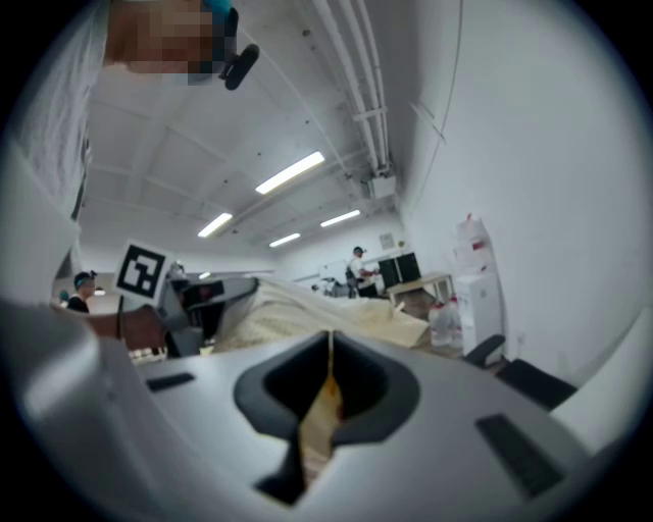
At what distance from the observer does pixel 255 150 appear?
2328 mm

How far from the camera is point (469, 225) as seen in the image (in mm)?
1027

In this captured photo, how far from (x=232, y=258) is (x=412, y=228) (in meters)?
5.711

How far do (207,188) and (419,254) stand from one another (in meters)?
5.433

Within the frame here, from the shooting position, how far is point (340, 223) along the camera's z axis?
5.709 meters

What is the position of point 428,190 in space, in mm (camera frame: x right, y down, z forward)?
(1422, -976, 1942)

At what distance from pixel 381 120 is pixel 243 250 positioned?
18.483ft

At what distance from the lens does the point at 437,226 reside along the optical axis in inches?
81.12

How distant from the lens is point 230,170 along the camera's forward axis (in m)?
2.576

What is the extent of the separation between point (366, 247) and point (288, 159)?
12.296 feet

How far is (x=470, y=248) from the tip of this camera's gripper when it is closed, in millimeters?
1487

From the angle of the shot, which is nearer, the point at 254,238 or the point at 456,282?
the point at 456,282

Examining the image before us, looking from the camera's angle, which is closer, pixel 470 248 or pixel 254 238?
pixel 470 248

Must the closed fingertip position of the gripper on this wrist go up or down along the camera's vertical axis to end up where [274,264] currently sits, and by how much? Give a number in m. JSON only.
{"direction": "down", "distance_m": 0.286}

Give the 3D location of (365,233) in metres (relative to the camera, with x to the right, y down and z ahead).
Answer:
(1.249, -0.814, 5.417)

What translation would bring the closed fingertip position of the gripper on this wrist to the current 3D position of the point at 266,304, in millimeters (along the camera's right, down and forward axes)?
(-78, 10, 83)

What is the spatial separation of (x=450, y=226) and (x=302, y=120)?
8.869 feet

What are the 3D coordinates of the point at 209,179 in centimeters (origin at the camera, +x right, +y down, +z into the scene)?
(-257.6, -163.2, 257.7)

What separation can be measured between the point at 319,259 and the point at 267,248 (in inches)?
92.65

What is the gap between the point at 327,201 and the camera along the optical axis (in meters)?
4.548

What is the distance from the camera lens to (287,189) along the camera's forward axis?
11.424 ft

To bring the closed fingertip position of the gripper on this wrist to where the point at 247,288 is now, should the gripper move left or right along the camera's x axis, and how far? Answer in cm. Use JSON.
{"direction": "left", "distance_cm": 11.1}

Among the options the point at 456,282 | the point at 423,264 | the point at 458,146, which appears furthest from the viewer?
the point at 423,264

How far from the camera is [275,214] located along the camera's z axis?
15.073ft

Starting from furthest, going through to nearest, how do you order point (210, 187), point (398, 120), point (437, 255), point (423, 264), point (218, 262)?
point (218, 262) → point (423, 264) → point (210, 187) → point (437, 255) → point (398, 120)

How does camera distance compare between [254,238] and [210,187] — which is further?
[254,238]

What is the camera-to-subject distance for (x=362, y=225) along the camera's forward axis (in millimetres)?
5463
